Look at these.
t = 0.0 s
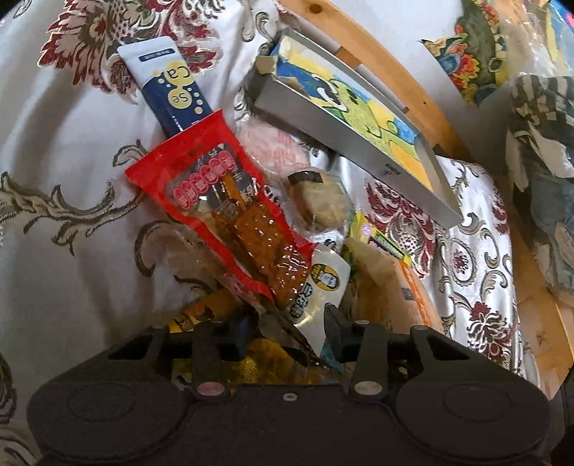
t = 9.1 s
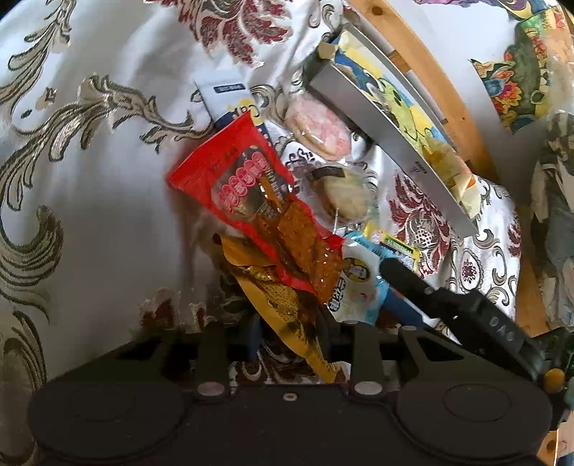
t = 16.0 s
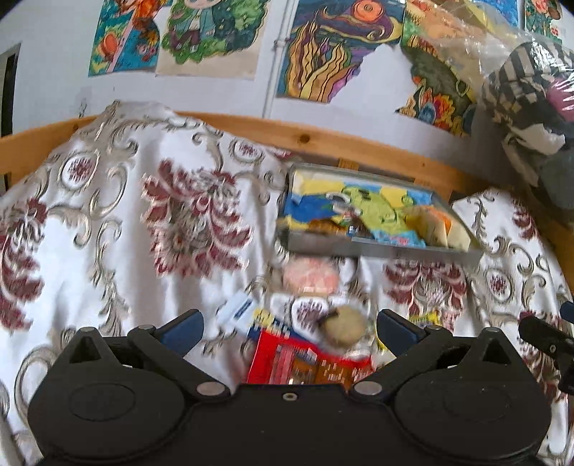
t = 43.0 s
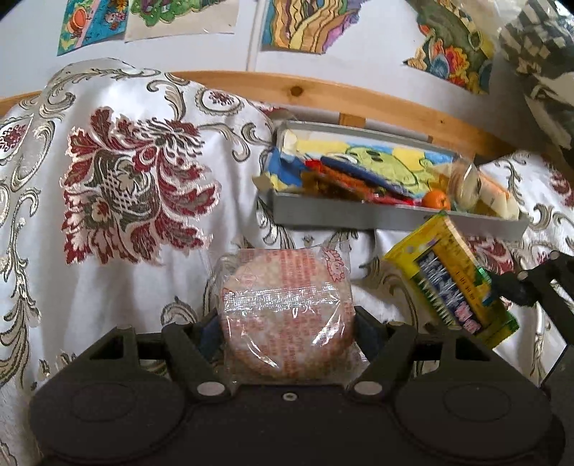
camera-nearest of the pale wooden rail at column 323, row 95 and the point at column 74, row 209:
The point at column 74, row 209.
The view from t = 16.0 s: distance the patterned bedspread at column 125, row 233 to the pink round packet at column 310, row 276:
0.233 metres.
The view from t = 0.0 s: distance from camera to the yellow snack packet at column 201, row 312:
0.135 metres.
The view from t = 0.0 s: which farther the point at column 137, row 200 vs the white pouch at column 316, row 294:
The white pouch at column 316, row 294.
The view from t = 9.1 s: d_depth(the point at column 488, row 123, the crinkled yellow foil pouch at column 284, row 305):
0.320 metres.
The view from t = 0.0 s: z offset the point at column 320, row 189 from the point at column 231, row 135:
0.034 metres.
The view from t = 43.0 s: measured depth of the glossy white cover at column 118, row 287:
0.146 metres.
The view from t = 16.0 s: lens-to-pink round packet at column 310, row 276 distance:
0.344 metres.
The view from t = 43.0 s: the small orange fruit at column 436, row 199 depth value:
0.254 metres.
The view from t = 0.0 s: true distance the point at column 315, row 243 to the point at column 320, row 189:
0.041 metres.
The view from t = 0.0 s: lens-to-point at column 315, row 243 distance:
0.197 metres.
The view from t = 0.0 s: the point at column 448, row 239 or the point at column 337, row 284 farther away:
The point at column 448, row 239.
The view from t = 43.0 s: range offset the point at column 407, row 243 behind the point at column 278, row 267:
0.029 metres.
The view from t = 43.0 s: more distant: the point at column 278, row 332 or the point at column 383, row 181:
The point at column 383, row 181.
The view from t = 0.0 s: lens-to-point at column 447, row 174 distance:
0.448 metres.
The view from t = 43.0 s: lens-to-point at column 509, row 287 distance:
0.126 metres.
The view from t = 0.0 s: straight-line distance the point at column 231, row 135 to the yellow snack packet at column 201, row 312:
0.112 metres.
